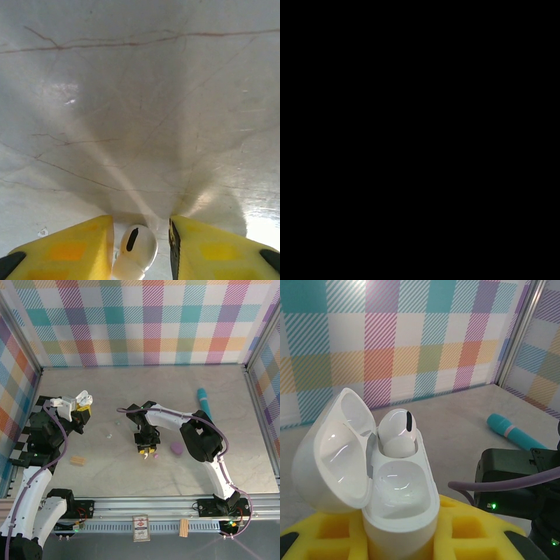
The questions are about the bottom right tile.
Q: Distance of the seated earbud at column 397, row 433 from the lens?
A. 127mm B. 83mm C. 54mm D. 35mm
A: B.
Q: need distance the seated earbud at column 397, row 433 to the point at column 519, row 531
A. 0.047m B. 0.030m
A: A.
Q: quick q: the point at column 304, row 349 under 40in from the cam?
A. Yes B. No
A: A.
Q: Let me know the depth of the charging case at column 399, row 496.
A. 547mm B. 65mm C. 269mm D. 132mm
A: B.
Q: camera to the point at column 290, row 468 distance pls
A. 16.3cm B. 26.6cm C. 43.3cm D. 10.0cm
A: C.
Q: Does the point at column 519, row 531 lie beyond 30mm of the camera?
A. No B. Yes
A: B.
